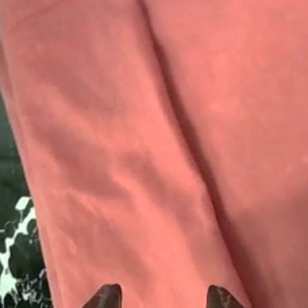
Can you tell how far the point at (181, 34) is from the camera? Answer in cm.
18.6cm
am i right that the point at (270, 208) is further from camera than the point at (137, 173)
nope
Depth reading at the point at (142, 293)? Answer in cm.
19.4cm
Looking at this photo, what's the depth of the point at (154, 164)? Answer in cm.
19.1cm
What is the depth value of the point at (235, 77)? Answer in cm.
16.7cm
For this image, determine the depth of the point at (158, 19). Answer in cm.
19.6cm
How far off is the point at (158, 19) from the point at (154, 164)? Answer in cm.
5.1cm
